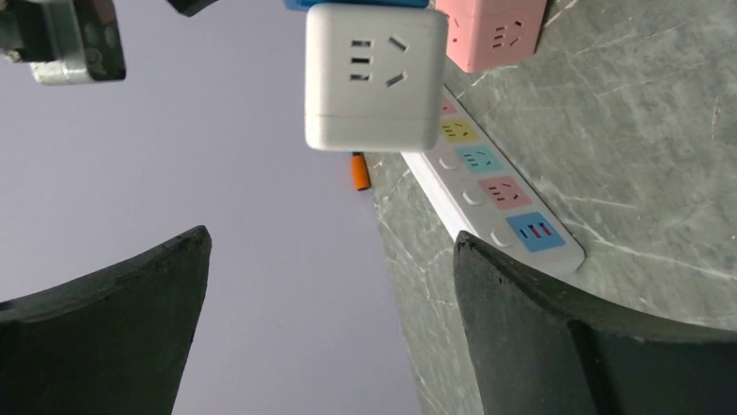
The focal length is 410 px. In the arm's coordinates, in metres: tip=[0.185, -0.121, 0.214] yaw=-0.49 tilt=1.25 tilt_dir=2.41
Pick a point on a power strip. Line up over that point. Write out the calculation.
Power strip: at (487, 202)
Spot straight below the gripper: (731, 147)
Gap right in the picture ≈ -0.098 m
Gap up in the picture ≈ -0.100 m
Picture right, in the arm's axes = (cos(yaw), sin(yaw)) = (cos(-0.49), sin(-0.49)) = (0.882, -0.471)
Picture up, in the arm's axes = (-sin(yaw), cos(yaw)) = (0.471, 0.882)
Move = gap right · picture right + gap up · picture up = -0.098 · (0.882, -0.471) + (-0.100) · (0.471, 0.882) = (-0.134, -0.042) m
Target = tip + move = (0.185, -0.121) + (-0.134, -0.042) = (0.051, -0.163) m
Distance to move = √((-0.134)² + (-0.042)²) = 0.140 m
Lined up already (within 0.02 m)? 0.140 ≥ 0.02, so no
